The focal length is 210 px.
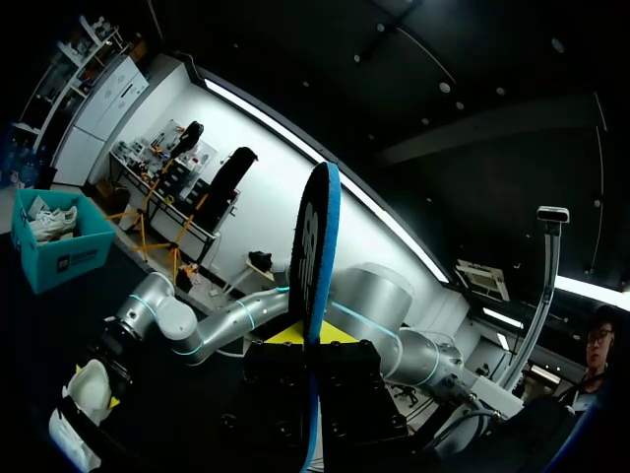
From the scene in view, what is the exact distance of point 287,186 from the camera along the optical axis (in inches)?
122.61

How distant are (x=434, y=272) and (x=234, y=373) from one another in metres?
4.413

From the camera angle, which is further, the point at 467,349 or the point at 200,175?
the point at 467,349

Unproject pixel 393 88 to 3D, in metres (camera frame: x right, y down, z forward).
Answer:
(0.921, -1.762, 1.777)

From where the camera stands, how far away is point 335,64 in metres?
1.911

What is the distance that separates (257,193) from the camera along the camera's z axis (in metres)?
2.991

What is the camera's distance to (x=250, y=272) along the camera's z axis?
105.79 inches

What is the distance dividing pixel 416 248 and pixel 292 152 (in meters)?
2.794

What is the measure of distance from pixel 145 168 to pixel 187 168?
75.3cm

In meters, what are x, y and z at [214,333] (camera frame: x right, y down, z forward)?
(-0.255, 0.236, 0.456)

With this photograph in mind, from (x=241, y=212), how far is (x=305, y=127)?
1589 mm

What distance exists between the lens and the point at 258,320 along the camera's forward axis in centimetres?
55.1

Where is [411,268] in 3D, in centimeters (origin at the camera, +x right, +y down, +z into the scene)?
(201.3, 54.4, 388.0)

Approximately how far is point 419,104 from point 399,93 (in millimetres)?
274

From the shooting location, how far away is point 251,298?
57.6 centimetres

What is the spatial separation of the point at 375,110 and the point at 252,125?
6.283 feet

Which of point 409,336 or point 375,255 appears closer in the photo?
point 409,336

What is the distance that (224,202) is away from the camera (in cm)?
231.1

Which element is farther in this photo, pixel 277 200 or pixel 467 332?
pixel 467 332

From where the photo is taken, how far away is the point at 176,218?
270.9 centimetres

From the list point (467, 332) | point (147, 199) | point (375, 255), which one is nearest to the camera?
point (147, 199)

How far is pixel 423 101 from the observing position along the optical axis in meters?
1.645

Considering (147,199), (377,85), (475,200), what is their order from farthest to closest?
1. (475,200)
2. (147,199)
3. (377,85)
